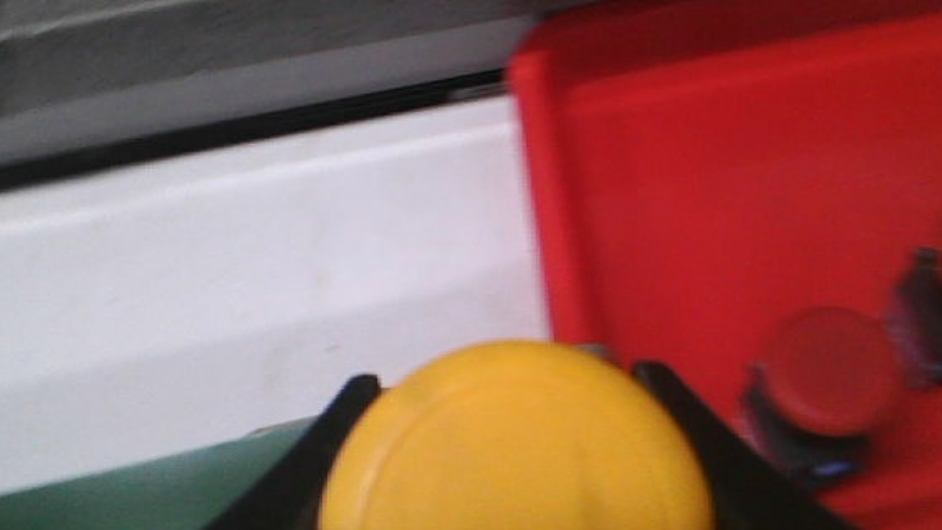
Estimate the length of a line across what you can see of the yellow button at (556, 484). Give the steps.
True size ≈ 3.8 cm
Endpoints: (326, 484), (705, 484)
Apparent size = 705 − 326 = 379 px
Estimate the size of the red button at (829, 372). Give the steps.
True size ≈ 3.6 cm
Endpoints: (764, 372), (899, 372)
Apparent size = 899 − 764 = 135 px
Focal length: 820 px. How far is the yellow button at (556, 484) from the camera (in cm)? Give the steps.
Depth = focal length × true size / apparent size = 820 × 3.8 / 379 = 8.2 cm
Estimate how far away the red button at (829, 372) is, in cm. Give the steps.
Depth = focal length × true size / apparent size = 820 × 3.6 / 135 = 21.9 cm
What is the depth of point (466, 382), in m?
0.085
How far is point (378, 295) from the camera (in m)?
0.351
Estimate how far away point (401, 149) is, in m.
0.394
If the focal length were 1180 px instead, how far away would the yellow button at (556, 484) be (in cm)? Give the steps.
Depth = focal length × true size / apparent size = 1180 × 3.8 / 379 = 11.8 cm
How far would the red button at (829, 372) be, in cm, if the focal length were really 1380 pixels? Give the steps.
Depth = focal length × true size / apparent size = 1380 × 3.6 / 135 = 36.8 cm
